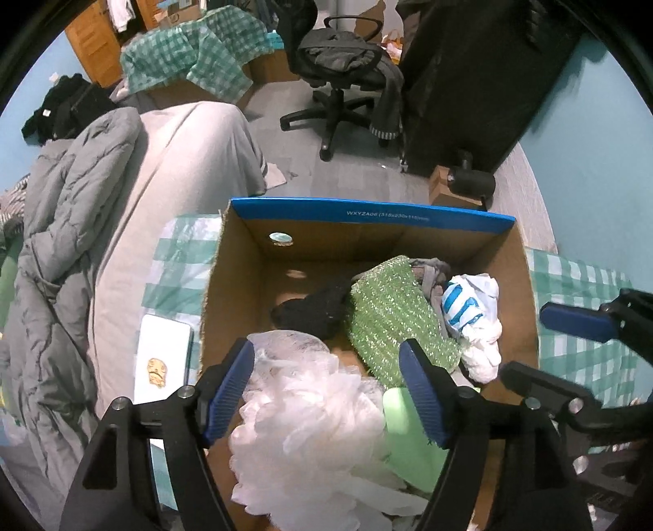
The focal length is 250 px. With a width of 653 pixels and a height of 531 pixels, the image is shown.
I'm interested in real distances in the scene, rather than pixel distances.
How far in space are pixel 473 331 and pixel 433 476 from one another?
0.11 metres

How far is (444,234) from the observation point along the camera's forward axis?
0.18 m

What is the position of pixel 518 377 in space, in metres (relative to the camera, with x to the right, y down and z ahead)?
(0.092, 0.049, 0.085)

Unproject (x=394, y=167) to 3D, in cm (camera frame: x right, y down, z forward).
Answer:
(34.4, -54.0, 114.5)

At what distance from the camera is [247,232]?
194 millimetres

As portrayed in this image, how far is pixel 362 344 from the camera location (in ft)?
0.62

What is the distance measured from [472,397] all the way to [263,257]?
21.5 centimetres

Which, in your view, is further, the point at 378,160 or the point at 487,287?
the point at 378,160

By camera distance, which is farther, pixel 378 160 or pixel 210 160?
pixel 378 160

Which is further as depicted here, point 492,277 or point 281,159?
point 281,159

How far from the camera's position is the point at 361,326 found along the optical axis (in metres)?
0.19

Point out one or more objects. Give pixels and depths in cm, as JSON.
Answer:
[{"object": "black sock", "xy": [314, 312], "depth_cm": 19.0}, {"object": "box", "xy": [367, 213], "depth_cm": 16.5}]

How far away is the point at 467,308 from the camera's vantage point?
0.17 m

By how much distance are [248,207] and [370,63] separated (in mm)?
870

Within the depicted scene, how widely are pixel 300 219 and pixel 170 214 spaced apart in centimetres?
58.8

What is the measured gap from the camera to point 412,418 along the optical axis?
128 mm

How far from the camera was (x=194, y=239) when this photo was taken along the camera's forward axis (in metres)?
0.27

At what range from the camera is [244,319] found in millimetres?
193
